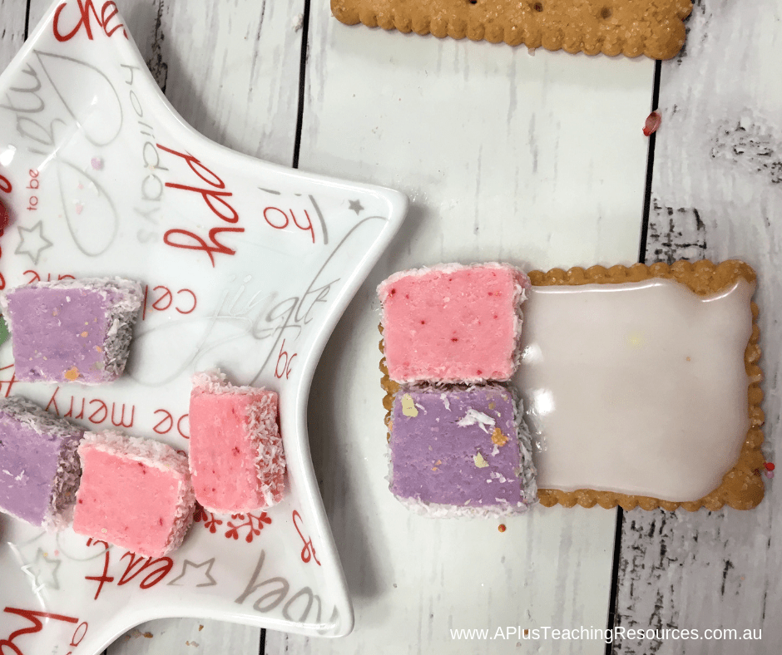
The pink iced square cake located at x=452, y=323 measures 2 cm across.
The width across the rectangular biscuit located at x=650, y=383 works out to 4 cm.
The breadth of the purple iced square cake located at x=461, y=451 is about 2 cm.
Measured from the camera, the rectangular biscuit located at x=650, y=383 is 14 cm away.
